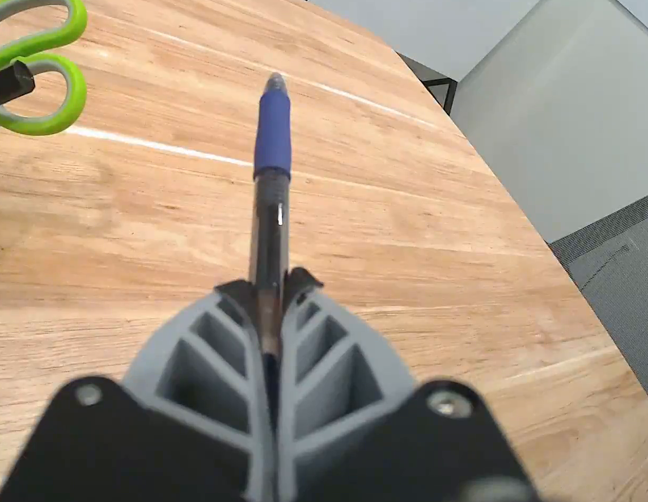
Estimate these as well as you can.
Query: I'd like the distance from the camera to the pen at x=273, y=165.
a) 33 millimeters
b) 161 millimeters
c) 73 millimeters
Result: b
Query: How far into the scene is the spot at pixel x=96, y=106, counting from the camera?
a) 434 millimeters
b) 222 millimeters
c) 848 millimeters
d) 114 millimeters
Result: a
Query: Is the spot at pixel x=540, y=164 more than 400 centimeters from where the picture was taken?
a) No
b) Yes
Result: a
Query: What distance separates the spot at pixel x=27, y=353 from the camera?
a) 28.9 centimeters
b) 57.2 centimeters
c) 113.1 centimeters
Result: a
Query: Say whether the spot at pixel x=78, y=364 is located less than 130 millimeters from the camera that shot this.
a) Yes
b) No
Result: b
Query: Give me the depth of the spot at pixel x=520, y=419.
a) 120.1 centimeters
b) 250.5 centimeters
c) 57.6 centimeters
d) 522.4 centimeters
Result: c
